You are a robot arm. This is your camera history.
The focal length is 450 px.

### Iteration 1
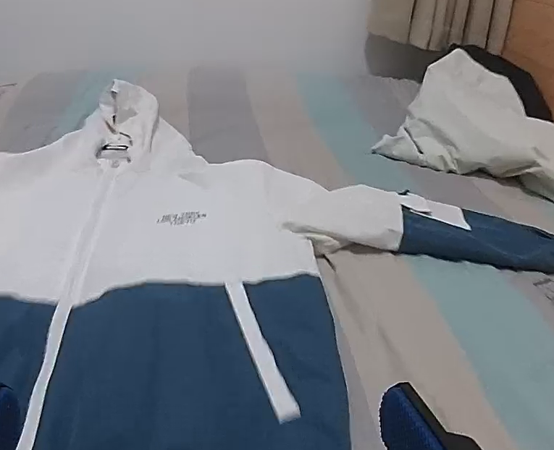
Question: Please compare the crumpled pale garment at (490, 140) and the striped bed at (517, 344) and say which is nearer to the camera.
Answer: The striped bed sits closer.

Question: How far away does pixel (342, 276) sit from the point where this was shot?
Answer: It's roughly 51.5 centimetres from the lens.

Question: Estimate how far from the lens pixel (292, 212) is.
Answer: 58.4 centimetres or so.


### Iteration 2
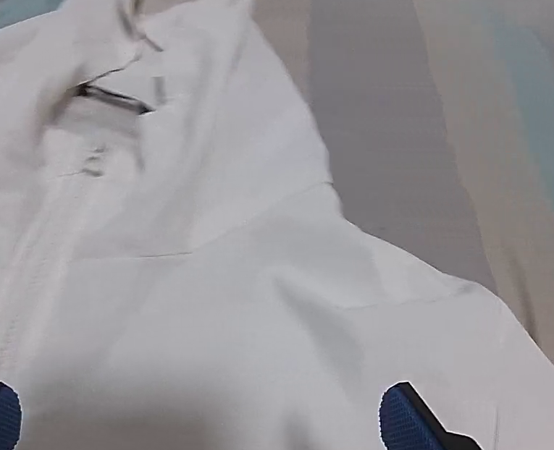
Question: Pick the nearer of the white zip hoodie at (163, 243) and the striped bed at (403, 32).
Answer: The white zip hoodie.

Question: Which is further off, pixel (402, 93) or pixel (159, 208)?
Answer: Probably pixel (402, 93).

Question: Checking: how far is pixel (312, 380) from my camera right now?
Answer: I'd estimate 18.3 centimetres.


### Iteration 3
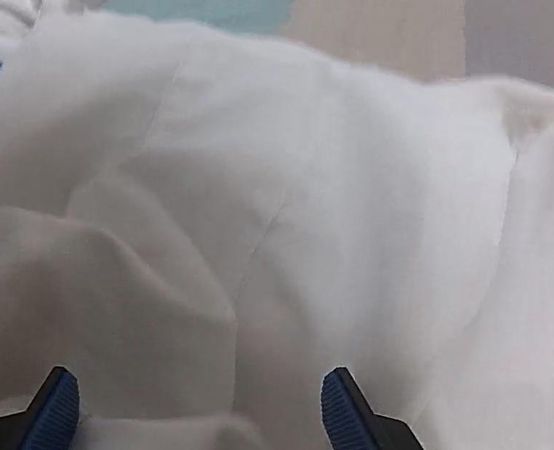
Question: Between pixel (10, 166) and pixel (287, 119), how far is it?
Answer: My estimate is 11.3 centimetres.

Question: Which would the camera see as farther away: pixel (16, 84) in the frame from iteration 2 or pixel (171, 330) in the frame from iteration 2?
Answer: It's pixel (16, 84) in the frame from iteration 2.

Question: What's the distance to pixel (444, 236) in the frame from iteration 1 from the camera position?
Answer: 59.2 centimetres.

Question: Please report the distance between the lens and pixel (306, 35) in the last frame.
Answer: I'd estimate 31.2 centimetres.

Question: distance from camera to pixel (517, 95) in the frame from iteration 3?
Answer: It's about 18.1 centimetres away.

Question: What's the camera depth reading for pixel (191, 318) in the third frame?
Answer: About 12.9 centimetres.

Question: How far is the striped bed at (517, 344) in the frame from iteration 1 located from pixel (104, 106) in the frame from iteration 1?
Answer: The distance is about 84.1 centimetres.

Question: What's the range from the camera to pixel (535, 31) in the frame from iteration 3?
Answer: That's 34.6 centimetres.

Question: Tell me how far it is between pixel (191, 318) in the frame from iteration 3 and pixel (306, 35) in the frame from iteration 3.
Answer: It comes to 25.3 centimetres.

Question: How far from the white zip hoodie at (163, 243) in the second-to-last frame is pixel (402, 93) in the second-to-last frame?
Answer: ~28.7 centimetres

